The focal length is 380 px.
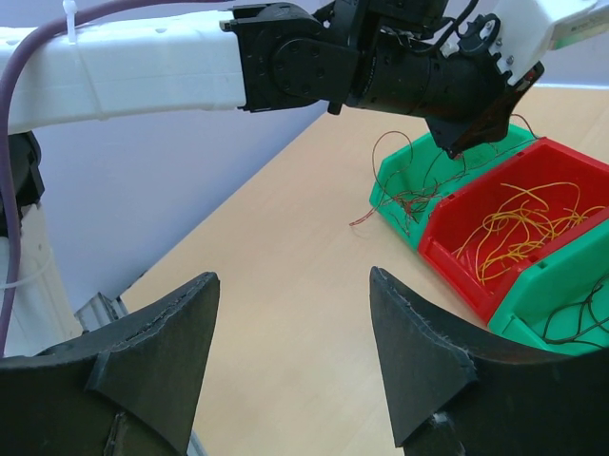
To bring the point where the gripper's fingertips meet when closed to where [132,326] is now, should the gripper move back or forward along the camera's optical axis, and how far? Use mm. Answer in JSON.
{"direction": "back", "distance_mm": 60}

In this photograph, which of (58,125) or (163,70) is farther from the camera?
(58,125)

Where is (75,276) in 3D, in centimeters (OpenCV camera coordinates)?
(-42.7, 8.6, 69.0)

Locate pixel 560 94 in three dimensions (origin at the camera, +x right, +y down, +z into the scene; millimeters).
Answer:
(380, -204, 555)

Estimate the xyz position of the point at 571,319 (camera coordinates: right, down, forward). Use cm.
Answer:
(24.1, 8.1, 33.8)

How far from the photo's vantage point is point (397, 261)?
472 millimetres

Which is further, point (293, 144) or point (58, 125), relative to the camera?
point (293, 144)

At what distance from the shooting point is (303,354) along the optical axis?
1.438ft

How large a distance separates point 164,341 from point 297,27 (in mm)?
214

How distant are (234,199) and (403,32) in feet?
1.776

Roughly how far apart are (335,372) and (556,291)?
0.227m

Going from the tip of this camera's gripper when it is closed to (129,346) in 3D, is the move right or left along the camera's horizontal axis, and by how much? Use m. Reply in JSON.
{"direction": "left", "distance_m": 0.031}

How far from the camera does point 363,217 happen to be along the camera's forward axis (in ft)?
1.826

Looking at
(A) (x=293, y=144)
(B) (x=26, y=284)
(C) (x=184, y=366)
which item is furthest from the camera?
(A) (x=293, y=144)

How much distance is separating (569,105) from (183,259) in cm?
66.3

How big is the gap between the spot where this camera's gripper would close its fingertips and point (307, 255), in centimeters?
40.2

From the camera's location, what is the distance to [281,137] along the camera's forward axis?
0.847 m

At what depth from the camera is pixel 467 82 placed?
0.286 m

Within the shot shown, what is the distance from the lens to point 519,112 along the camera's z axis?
0.569 m

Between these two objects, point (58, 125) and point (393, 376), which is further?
point (58, 125)

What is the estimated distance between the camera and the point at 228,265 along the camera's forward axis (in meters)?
0.617

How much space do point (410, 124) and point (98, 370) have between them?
0.678 meters

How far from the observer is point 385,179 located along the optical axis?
50.0 centimetres

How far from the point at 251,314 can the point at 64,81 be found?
36.2cm

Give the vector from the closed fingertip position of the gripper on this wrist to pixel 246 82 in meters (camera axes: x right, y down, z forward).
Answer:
(-0.034, -0.117, 0.098)

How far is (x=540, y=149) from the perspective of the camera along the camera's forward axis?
15.68 inches

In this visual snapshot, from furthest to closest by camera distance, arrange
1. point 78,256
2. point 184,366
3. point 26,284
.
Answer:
point 78,256 > point 26,284 > point 184,366
